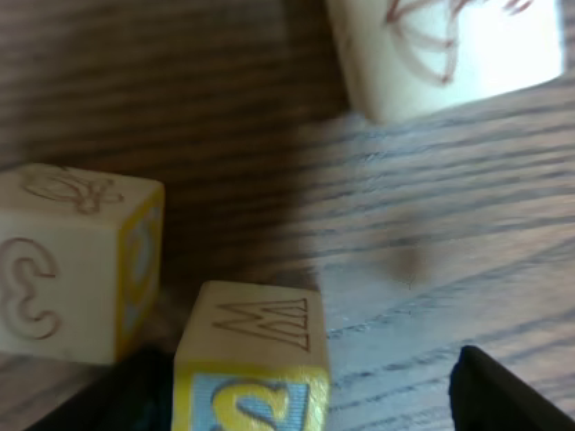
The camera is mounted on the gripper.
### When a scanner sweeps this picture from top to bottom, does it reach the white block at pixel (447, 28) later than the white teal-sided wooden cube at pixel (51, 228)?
no

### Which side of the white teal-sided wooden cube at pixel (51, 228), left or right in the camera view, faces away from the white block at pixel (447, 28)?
left

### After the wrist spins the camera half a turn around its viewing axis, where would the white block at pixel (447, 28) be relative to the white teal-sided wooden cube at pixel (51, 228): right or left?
left

